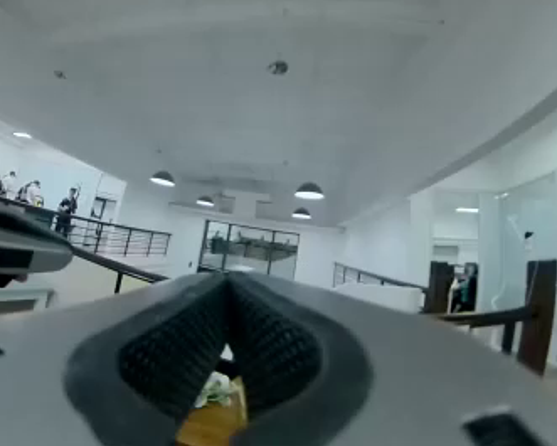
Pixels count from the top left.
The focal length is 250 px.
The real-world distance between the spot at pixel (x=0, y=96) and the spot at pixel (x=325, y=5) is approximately 4.4 metres.
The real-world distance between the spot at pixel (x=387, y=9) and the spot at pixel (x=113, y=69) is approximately 3.8 metres.
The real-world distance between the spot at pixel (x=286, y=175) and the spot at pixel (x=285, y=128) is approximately 1.9 metres.
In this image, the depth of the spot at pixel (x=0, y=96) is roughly 1.9 metres.
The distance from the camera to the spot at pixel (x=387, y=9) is 1.9 metres.
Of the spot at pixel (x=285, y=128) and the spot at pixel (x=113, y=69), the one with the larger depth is the spot at pixel (x=285, y=128).
